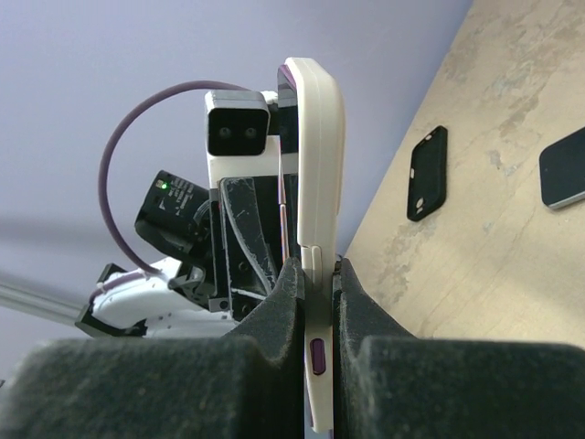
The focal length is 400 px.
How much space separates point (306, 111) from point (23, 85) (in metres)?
0.737

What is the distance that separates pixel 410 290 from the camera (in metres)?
0.520

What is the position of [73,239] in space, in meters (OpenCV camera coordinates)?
(-0.392, 0.036, 0.744)

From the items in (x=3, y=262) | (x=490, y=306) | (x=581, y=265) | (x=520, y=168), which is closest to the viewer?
(x=581, y=265)

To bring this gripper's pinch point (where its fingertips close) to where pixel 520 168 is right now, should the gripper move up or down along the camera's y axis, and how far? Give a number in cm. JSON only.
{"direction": "up", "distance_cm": 7.3}

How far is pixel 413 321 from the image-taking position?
1.599 ft

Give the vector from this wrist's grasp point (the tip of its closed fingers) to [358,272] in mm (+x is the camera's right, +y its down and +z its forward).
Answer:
(107, 75, 542)

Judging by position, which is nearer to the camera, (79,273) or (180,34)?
(180,34)

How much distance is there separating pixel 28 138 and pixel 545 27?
0.788m

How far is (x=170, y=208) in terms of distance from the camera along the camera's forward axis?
0.339 meters

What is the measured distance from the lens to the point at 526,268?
354 millimetres

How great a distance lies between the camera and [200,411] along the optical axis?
3.1 cm

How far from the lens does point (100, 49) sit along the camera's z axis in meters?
0.671

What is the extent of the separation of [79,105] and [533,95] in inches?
26.76

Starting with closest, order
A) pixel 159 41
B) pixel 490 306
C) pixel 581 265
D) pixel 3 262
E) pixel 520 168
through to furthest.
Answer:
1. pixel 581 265
2. pixel 490 306
3. pixel 520 168
4. pixel 159 41
5. pixel 3 262

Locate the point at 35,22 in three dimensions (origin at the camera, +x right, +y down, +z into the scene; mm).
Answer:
(-399, -307, 652)

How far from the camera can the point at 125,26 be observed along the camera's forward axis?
667mm

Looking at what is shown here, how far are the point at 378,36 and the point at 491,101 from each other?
288 mm

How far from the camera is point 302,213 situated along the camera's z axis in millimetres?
116

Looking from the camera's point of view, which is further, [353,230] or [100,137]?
[353,230]

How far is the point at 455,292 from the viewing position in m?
0.436

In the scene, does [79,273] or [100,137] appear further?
[79,273]

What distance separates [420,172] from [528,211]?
0.236 meters

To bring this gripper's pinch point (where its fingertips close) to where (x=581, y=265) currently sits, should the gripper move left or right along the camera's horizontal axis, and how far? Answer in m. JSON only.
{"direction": "right", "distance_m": 0.226}

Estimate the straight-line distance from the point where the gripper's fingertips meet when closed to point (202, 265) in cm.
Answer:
25.0

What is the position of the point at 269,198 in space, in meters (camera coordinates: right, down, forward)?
(-0.015, -0.014, 0.272)

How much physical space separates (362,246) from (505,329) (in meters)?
0.376
